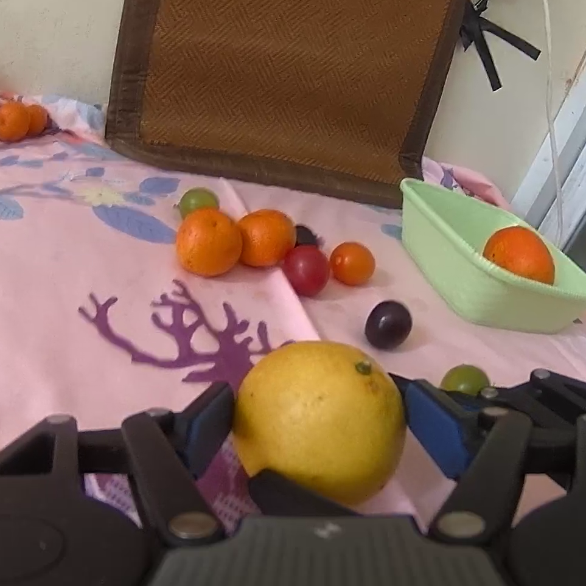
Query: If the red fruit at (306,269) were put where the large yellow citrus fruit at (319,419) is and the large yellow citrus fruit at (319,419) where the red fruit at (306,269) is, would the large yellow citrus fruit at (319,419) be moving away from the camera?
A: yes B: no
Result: A
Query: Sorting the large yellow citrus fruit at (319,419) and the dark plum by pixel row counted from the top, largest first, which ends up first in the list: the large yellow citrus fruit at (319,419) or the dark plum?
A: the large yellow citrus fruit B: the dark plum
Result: A
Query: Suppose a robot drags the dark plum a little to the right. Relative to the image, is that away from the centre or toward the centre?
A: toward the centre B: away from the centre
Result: B
